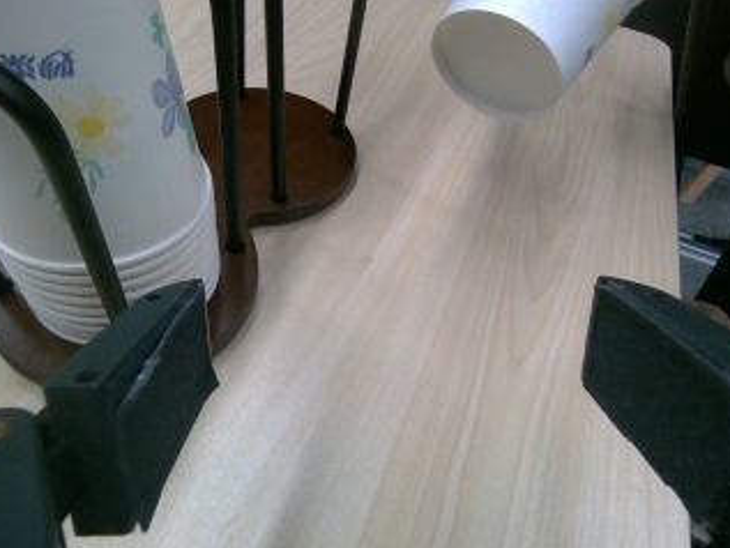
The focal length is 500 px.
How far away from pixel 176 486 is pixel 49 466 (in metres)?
0.114

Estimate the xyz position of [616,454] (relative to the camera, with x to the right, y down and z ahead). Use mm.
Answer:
(96, 70, 194)

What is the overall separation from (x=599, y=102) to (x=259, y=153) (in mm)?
262

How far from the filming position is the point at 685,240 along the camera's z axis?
128.5 centimetres

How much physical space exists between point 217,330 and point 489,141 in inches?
8.41

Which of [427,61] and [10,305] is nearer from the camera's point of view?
[10,305]

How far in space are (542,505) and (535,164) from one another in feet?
0.667

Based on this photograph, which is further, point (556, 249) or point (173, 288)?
point (556, 249)

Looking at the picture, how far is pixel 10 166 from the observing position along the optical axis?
0.403 feet

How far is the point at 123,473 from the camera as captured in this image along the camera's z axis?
6.5 cm

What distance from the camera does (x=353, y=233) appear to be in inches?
9.83

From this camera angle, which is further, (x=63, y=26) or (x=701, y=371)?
(x=63, y=26)

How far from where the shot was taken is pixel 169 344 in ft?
0.258

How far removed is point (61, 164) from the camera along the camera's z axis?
0.101 m

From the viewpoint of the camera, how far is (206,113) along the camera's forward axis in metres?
0.276

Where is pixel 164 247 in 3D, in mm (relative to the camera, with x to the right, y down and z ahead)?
(-63, -8, 155)

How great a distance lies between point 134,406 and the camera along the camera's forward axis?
0.068 m

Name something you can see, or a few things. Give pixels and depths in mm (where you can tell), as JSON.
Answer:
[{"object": "single paper cup", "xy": [519, 51], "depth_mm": 172}, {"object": "dark wire holder", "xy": [307, 155]}]
